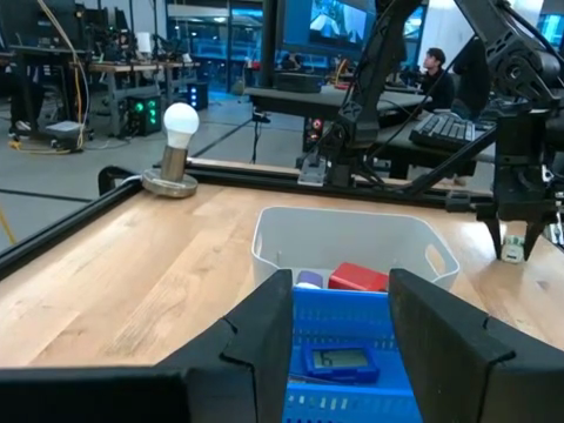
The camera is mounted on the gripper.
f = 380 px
Distance from the claw tips to the red block at <354, 277> is estimated at thirty-one centimetres.
The gap from the gripper tips to the blue tray at <338, 316> is around twenty-four centimetres.
